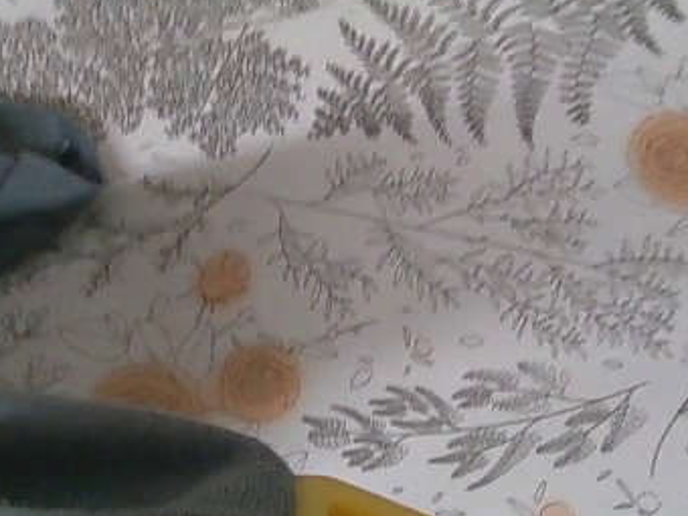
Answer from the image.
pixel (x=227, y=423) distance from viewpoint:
10.3 in.
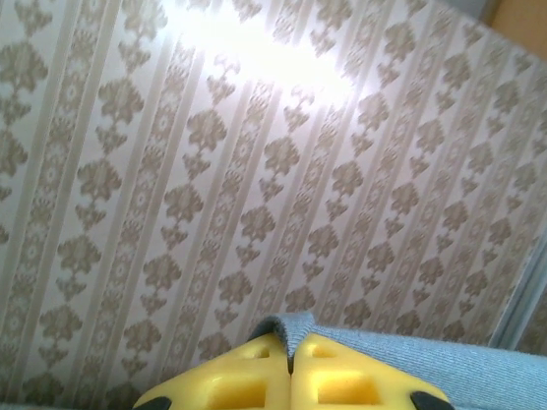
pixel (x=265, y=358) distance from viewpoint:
3.1 in.
